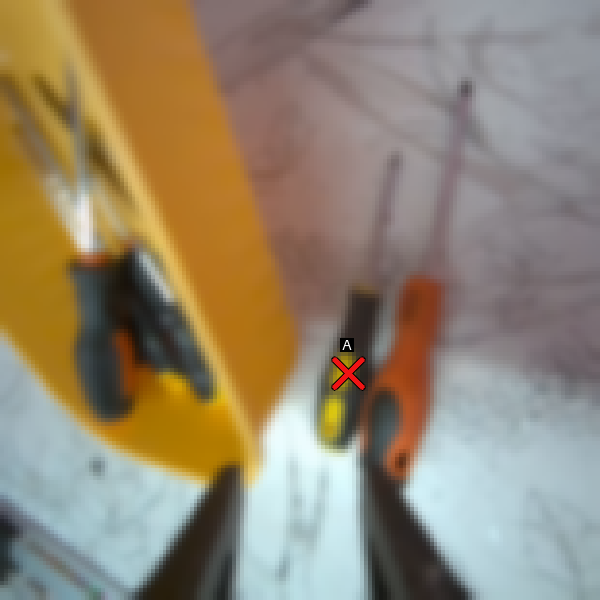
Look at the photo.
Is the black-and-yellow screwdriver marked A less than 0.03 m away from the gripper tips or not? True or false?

false

